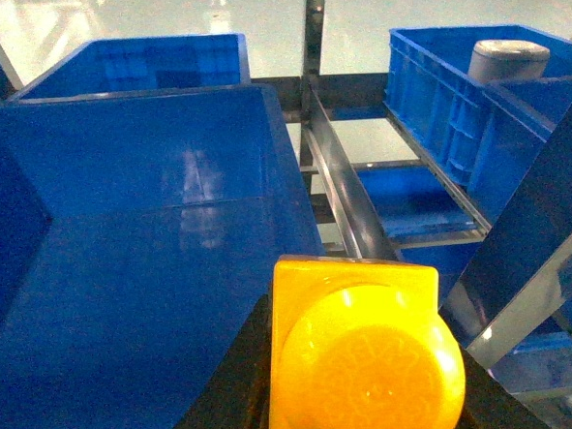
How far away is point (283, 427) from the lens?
0.070 m

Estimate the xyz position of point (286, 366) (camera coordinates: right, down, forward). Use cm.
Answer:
(0.0, 2.5, 6.4)

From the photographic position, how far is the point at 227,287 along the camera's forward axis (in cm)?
46.1

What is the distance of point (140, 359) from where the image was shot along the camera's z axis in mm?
397

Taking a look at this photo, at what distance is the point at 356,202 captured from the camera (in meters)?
0.571

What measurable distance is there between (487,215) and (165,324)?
0.462m

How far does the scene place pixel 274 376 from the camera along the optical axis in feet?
0.226

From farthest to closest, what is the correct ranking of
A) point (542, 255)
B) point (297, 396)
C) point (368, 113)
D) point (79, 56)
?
1. point (368, 113)
2. point (79, 56)
3. point (542, 255)
4. point (297, 396)

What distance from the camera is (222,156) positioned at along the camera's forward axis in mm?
541

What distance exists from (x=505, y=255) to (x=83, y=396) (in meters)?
0.378

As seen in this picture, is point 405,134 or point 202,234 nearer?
point 202,234

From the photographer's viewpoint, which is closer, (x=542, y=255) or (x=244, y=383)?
(x=244, y=383)

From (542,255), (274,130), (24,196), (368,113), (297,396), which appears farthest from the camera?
(368,113)

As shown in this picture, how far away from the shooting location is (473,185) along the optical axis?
590 mm

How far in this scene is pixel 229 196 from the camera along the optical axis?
577 millimetres

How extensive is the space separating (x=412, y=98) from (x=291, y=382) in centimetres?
81.0

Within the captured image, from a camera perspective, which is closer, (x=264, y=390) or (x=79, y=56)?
(x=264, y=390)

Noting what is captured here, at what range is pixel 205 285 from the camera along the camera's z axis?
464 millimetres

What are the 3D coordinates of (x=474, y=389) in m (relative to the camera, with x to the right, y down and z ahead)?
(0.031, 0.029, 0.064)

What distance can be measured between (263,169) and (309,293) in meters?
0.477

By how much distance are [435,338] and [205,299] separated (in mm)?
413

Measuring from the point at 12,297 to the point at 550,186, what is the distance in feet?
1.727

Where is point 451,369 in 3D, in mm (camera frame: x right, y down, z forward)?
(26, 24, 60)
